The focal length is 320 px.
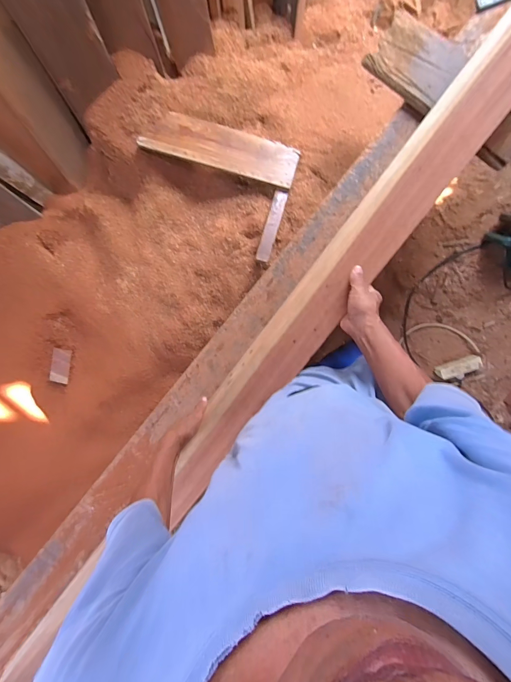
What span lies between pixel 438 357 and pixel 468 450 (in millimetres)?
1195

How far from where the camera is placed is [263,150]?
32.01 inches

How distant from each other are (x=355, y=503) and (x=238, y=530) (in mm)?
102

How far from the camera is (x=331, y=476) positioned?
0.274 m

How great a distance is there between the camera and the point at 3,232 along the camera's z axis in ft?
2.748

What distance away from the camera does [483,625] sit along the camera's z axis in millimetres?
147

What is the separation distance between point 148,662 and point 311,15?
138.1cm

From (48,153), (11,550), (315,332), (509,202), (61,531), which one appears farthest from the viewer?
(11,550)

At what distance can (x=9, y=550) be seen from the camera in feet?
4.605

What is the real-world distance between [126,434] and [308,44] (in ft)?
4.236

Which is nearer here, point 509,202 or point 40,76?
point 40,76

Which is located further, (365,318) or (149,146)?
(149,146)

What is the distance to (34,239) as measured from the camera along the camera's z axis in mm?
881

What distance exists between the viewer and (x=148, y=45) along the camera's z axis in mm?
726

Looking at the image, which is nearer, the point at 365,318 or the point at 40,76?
the point at 365,318

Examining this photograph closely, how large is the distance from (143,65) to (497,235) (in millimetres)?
1219

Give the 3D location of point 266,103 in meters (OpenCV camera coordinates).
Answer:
(0.032, -0.660, 0.884)

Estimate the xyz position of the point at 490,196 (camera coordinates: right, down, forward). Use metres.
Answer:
(0.886, -0.544, 1.201)

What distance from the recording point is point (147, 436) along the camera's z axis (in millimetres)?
841

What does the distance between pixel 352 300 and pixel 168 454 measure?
456 mm

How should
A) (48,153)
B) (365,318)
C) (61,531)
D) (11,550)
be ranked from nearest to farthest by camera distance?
(365,318)
(48,153)
(61,531)
(11,550)

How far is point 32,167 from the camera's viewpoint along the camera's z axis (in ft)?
2.611

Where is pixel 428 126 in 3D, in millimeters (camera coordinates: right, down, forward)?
(323, -400, 592)
